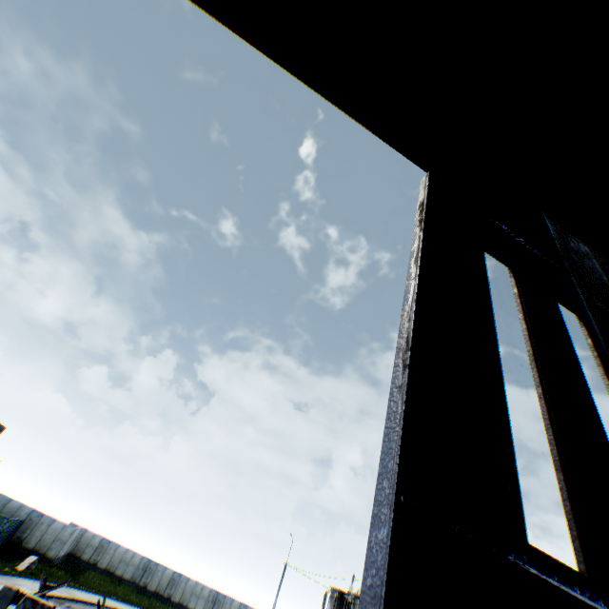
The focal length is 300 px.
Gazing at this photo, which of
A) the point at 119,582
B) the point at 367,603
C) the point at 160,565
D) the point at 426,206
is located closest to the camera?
the point at 367,603

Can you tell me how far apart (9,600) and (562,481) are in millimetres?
28401

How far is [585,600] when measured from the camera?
2158 mm

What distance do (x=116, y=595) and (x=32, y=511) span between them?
1266 cm

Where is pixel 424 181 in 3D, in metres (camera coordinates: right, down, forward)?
(2.17, -2.22, 5.48)

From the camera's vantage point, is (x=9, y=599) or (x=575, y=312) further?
(x=9, y=599)

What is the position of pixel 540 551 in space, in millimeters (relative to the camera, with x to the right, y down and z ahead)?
(1725, 1801, 2221)

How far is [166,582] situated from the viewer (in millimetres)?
42688

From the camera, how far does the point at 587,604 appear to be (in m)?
2.16

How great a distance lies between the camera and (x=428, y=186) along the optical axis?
5148mm

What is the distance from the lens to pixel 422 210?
4.66 meters

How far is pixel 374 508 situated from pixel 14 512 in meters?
47.5

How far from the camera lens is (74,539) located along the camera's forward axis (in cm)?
3741

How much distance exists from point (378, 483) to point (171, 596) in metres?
59.2

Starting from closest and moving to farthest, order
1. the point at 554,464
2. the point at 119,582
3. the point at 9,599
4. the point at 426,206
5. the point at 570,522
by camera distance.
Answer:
the point at 570,522 → the point at 554,464 → the point at 426,206 → the point at 9,599 → the point at 119,582

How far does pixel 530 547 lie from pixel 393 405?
52.6 inches

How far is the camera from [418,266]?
3578 millimetres

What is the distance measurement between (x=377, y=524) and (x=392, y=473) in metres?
0.31

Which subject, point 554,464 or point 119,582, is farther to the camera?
point 119,582

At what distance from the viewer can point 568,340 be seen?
4.42 meters

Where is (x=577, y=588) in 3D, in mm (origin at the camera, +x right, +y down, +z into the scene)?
(1904, 1984, 2127)

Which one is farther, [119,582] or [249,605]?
[249,605]

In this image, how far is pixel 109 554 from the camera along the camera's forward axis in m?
41.8
